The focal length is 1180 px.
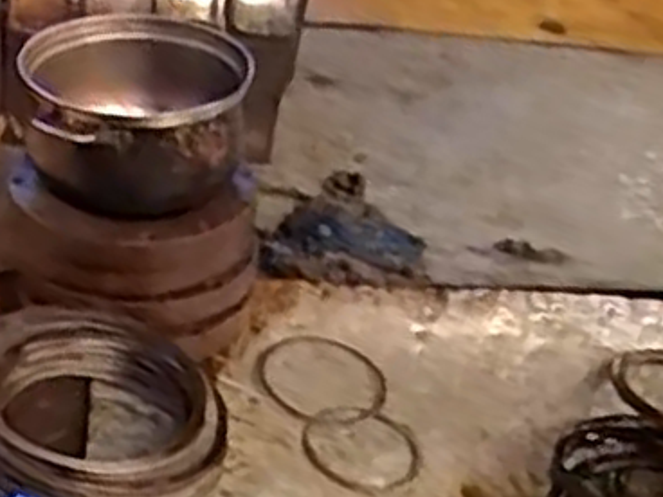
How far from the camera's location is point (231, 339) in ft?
3.615

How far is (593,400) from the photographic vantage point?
3.708 ft

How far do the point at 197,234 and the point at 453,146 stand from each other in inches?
21.63

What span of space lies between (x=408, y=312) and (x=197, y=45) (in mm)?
328

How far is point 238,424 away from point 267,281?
168mm

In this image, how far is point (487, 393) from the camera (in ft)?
3.684

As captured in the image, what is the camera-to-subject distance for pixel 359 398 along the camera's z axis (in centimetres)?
109.1

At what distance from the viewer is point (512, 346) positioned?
1.157 m

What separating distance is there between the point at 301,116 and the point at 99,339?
23.70 inches

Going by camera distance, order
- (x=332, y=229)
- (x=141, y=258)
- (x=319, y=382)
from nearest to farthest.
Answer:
1. (x=141, y=258)
2. (x=319, y=382)
3. (x=332, y=229)

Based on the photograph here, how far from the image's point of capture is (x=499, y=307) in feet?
3.866

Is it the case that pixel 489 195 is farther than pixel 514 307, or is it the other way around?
pixel 489 195

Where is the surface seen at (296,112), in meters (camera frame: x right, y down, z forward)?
(-0.046, -0.178, 1.543)

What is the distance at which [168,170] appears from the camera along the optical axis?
98.4cm

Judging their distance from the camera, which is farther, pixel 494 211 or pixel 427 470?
pixel 494 211

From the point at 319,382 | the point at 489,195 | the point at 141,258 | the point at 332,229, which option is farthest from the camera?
the point at 489,195

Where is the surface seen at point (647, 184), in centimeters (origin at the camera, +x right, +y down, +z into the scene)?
(37.7, -7.7, 145.4)

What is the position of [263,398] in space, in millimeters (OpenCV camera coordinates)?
(-61, 135, 1060)

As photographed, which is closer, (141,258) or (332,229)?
(141,258)

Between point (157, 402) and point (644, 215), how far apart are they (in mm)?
659

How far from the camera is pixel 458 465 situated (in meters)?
1.044

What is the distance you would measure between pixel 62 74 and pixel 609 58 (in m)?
0.876

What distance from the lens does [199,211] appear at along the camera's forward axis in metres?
1.014
